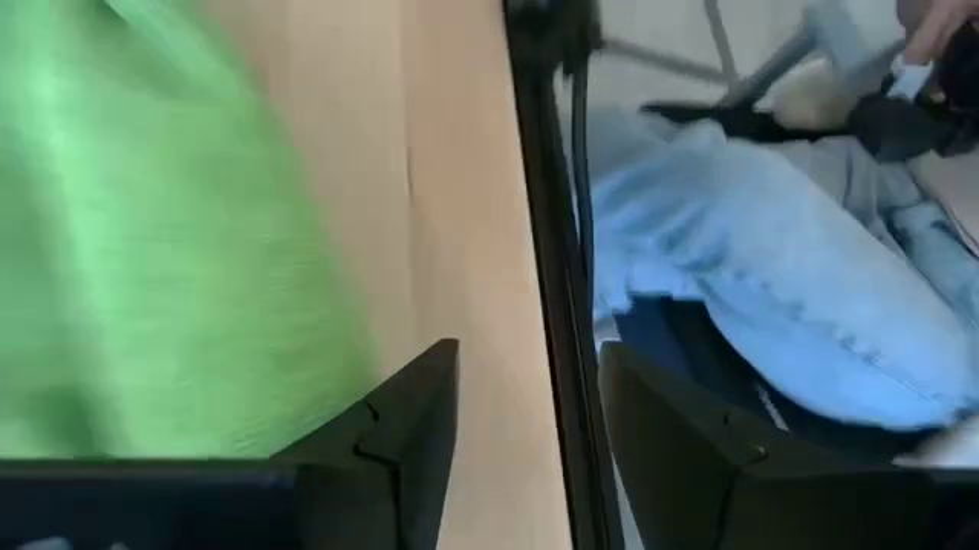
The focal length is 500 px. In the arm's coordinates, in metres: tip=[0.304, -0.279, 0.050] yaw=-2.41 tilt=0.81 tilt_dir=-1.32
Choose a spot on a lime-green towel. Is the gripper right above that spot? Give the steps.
Lime-green towel: pixel (185, 341)
Going straight down, the gripper lands at: (437, 398)
Offset right in the picture ≈ -0.075 m
Offset up in the picture ≈ 0.011 m
Picture right, in the arm's axes = (cos(yaw), sin(yaw)) = (cos(-2.41), sin(-2.41)) = (-0.744, -0.668)
Picture up, in the arm's axes = (-sin(yaw), cos(yaw)) = (0.668, -0.744)
Move = offset right * picture right + offset up * picture up = -0.075 * (-0.744, -0.668) + 0.011 * (0.668, -0.744) = (0.063, 0.042) m
New position = tip + move = (0.304, -0.279) + (0.063, 0.042) = (0.367, -0.237) m
Length of the move = sqrt(0.063^2 + 0.042^2) = 0.076 m
Lined up (within 0.02 m)? 0.076 >= 0.02, so no
